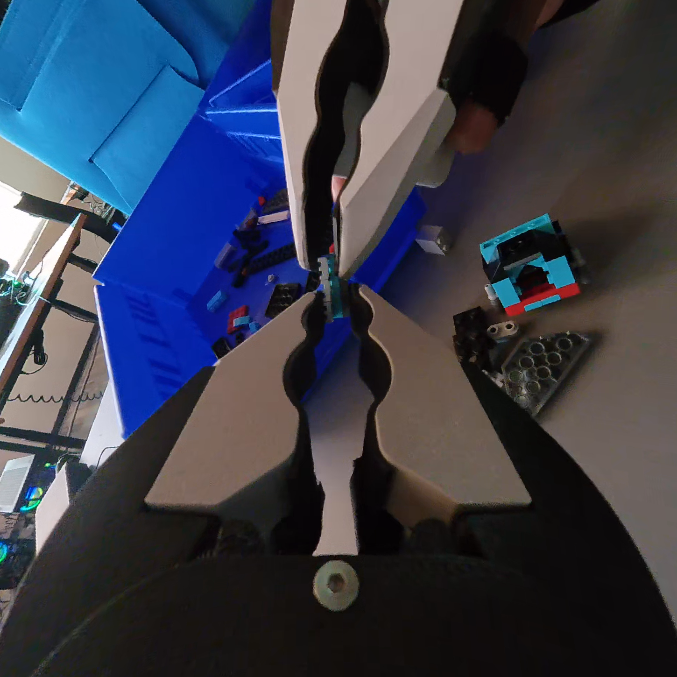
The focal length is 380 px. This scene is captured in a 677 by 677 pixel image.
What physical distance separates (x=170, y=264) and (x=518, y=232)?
0.378 meters

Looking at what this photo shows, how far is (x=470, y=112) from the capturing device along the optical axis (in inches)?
5.30

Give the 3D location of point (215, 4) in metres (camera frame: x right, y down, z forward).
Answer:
(-0.136, -0.373, 0.409)

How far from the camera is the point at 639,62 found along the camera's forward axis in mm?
208

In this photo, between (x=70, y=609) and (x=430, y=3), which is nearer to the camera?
(x=70, y=609)

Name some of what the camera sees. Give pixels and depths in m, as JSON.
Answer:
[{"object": "blue bin", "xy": [158, 271], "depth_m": 0.429}, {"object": "dark studded plate", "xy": [542, 364], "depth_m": 0.176}]

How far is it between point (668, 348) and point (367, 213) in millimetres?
136

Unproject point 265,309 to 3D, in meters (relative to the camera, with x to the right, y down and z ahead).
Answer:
(-0.067, -0.028, 0.347)

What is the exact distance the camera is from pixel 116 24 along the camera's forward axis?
37.9 cm

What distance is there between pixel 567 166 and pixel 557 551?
0.734 feet

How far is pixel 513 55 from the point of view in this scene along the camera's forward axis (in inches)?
5.09

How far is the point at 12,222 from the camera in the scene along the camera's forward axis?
3.388 meters

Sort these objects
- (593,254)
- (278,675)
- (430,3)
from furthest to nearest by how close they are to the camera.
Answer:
(593,254), (430,3), (278,675)

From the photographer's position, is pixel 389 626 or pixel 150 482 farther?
pixel 150 482

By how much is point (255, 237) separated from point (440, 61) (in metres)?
0.327

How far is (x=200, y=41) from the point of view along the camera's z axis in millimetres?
408

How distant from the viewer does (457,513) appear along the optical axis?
0.210ft

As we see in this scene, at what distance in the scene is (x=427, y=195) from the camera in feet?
0.898
